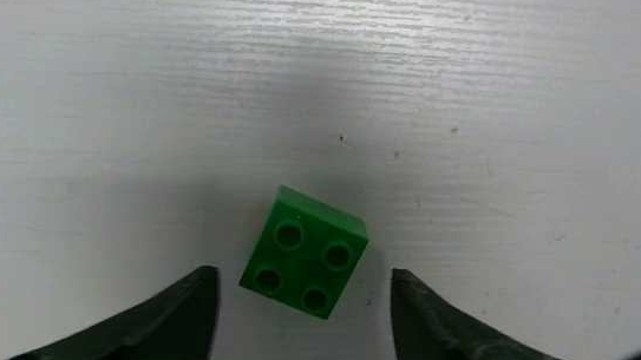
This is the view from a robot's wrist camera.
distance from camera to the green lego? Say it as you would aloud.
fourteen centimetres

